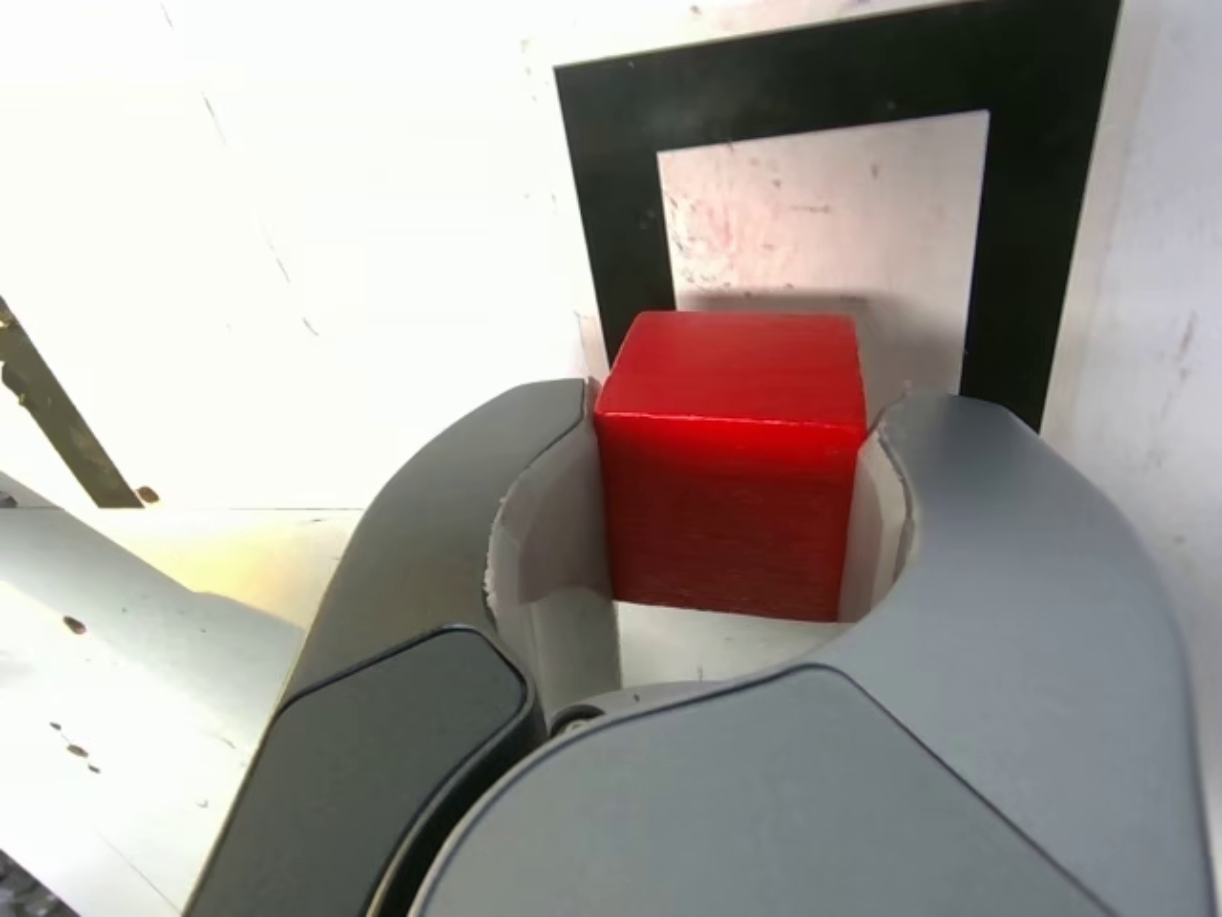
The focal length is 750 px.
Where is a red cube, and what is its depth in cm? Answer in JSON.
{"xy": [732, 465], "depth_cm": 11.1}
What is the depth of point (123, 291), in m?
0.197
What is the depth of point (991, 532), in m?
0.078
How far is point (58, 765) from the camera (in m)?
0.388
